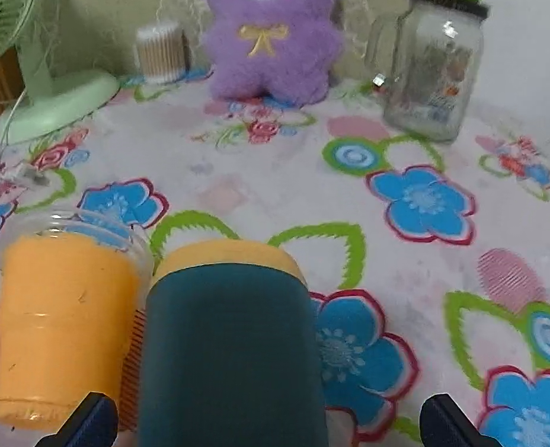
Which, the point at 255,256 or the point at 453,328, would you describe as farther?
the point at 453,328

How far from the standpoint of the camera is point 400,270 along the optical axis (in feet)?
0.66

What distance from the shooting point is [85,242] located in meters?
0.13

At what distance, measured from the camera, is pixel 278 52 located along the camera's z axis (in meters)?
0.32

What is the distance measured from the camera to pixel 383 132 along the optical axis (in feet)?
1.06

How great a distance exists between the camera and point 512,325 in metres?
0.17

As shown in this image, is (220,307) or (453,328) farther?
(453,328)

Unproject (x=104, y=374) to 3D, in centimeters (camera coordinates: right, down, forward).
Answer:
(-6.2, 5.2, 11.2)

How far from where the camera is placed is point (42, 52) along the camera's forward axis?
1.169ft

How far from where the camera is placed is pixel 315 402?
0.10m

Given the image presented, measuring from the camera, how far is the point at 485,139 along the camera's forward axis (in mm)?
338

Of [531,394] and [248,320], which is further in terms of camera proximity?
[531,394]

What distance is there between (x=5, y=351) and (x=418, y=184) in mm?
277

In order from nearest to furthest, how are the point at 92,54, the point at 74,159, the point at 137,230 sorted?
1. the point at 137,230
2. the point at 74,159
3. the point at 92,54

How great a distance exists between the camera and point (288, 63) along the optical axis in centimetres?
32.9

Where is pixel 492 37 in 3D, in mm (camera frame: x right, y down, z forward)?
(264, -246, 352)

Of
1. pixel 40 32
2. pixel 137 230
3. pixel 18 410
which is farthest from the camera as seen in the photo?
pixel 40 32

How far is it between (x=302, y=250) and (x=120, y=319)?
11.5 cm

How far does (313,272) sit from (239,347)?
0.320 feet

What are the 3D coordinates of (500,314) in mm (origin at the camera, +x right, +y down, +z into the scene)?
(131, 47, 178)

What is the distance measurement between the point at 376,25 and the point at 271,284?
38.4 cm

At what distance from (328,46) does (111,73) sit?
0.32m

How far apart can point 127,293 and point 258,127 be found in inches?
8.85
